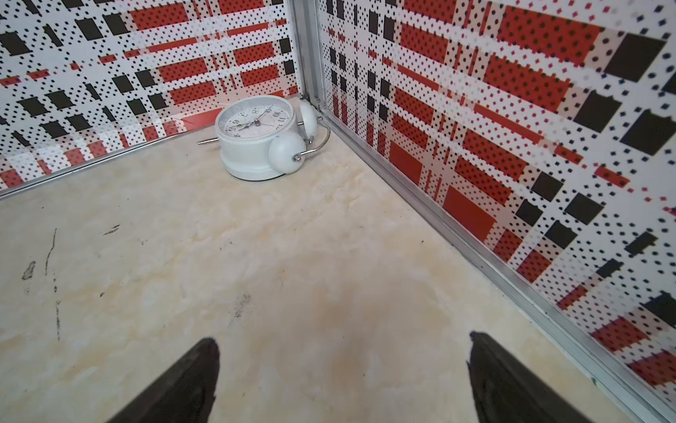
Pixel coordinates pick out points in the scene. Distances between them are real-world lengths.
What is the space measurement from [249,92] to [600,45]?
47.5 centimetres

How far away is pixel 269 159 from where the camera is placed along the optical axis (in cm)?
32.8

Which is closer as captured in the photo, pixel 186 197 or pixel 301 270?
pixel 301 270

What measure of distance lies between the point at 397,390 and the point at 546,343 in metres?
0.129

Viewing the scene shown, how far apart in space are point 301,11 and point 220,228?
34.9 cm

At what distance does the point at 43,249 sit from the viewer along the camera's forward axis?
11.61 inches

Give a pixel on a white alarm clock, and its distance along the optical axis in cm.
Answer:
(261, 138), 31.8 cm

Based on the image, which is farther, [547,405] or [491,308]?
[491,308]

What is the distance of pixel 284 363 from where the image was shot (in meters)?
0.215

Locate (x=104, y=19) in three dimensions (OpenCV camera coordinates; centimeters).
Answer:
(-30.9, -23.6, 34.8)

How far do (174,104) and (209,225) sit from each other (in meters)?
0.260

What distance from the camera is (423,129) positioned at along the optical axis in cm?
33.5

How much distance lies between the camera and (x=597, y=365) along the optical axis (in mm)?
241

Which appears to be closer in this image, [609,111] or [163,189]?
[609,111]

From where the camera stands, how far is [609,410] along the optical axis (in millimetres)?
186

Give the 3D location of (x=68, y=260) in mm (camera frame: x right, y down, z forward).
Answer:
(-287, 49, 285)

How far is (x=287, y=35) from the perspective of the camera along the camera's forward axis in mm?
465

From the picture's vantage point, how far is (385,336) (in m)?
0.225
